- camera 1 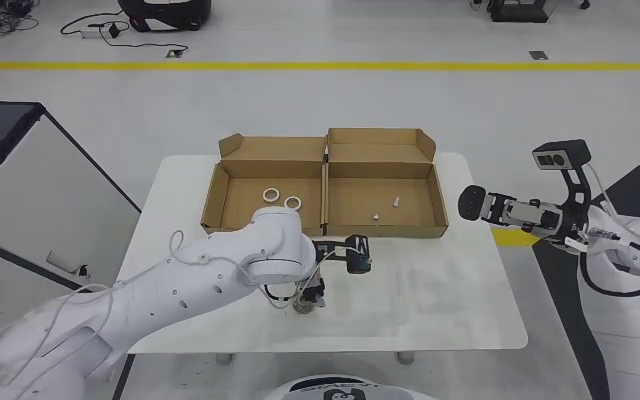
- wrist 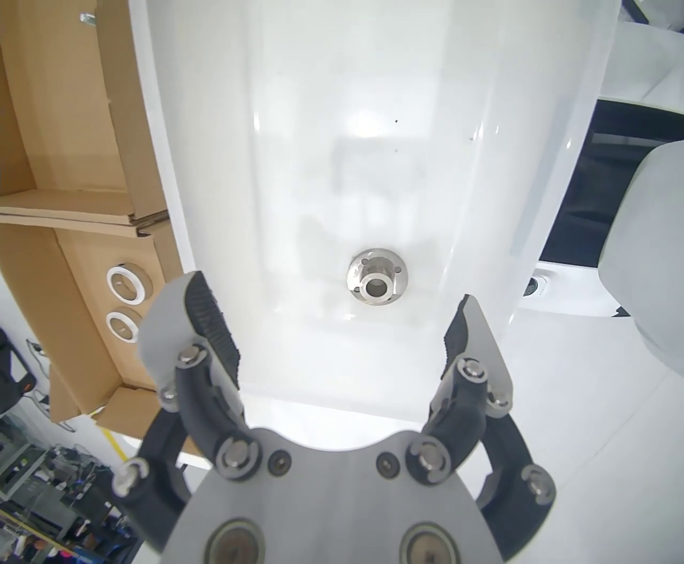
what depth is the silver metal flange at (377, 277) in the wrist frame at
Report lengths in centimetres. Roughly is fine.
22cm

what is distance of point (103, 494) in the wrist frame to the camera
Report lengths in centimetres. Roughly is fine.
242cm

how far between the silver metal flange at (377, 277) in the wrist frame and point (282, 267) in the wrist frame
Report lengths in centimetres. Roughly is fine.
10cm

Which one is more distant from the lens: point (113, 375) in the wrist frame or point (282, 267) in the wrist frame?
Point (113, 375) in the wrist frame

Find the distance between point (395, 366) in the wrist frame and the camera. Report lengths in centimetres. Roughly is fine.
29cm

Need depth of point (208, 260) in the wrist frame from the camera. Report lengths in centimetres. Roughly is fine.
26cm

